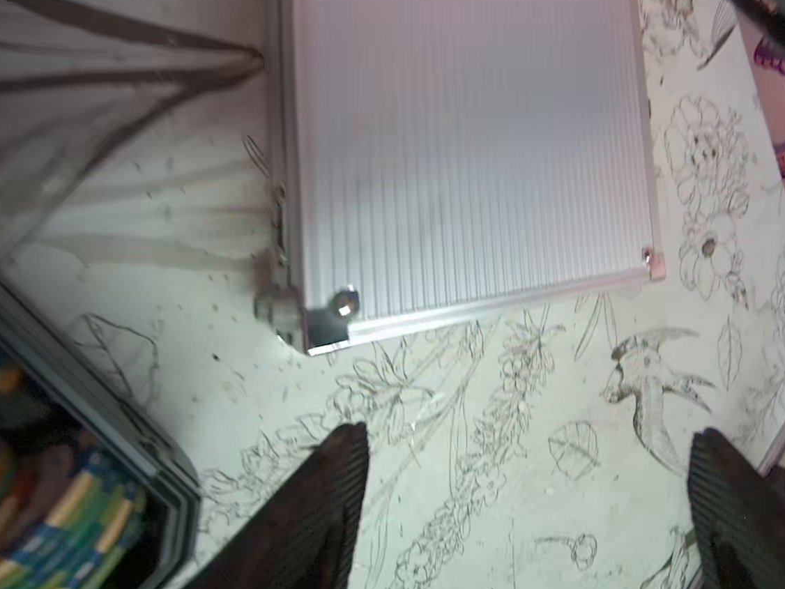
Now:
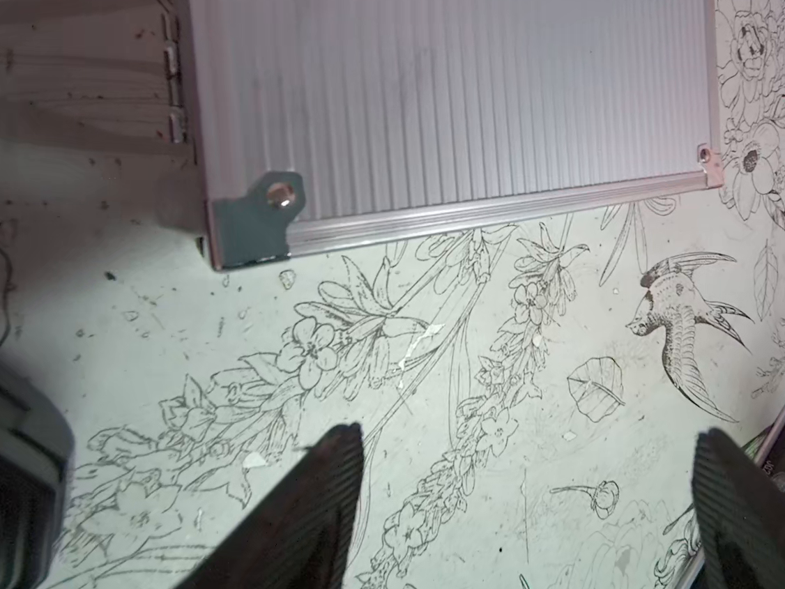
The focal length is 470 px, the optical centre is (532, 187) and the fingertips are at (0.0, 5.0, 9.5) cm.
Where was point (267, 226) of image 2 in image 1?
[338, 327]
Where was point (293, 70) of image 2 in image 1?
[354, 224]
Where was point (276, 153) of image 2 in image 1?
[343, 277]
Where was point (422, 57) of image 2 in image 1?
[434, 206]
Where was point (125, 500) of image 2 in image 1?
[213, 526]
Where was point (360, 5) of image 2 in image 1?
[396, 177]
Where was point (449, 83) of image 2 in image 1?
[452, 221]
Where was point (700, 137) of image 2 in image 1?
[645, 240]
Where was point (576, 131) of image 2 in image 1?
[546, 244]
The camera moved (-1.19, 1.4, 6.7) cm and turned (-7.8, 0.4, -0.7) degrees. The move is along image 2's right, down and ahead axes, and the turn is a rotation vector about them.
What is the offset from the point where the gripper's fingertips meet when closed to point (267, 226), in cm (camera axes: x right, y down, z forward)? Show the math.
Match in image 1: (338, 327)
Lens distortion: small
Corrected for the turn = (338, 327) rotated by (7.8, -0.4, 0.7) degrees = (339, 258)
Parallax in x = 339 − 267 = 72 px
Pixels from centre = 339 − 532 = -193 px
Depth = (focal length × move right − pixels from centre × move ahead) ÷ parallax = (470 × (-1.19) − (-193) × 6.7) ÷ 72 = (-559.3 − (-1293.1)) ÷ 72 = 733.8 ÷ 72 = 10.2 cm
Right of the camera = (x − centre x) × depth ÷ focal length = (267 − 532) × 10.2 ÷ 470 = -5.8 cm
Down from the camera = (y − centre y) × depth ÷ focal length = (226 − 187) × 10.2 ÷ 470 = 0.8 cm
From the fingertips = (right, down, depth) − fingertips = (-5.8, 0.8, 10.2) − (0.0, 5.0, 9.5) = (-5.8, -4.2, 0.7) cm
Between the fingers? no
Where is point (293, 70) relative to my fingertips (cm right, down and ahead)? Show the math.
Match in image 1: (354, 224)
Lens distortion: small, but non-square pixels can throw off triangulation
Depth by eye ≈ 11.0 cm
Right of the camera = (x − centre x) × depth ÷ focal length = (293 − 532) × 11.0 ÷ 470 = -5.6 cm
Down from the camera = (y − centre y) × depth ÷ focal length = (70 − 187) × 11.0 ÷ 470 = -2.7 cm
From the fingertips = (right, down, depth) − fingertips = (-5.6, -2.7, 11.0) − (0.0, 5.0, 9.5) = (-5.6, -7.7, 1.5) cm
Between the fingers? no
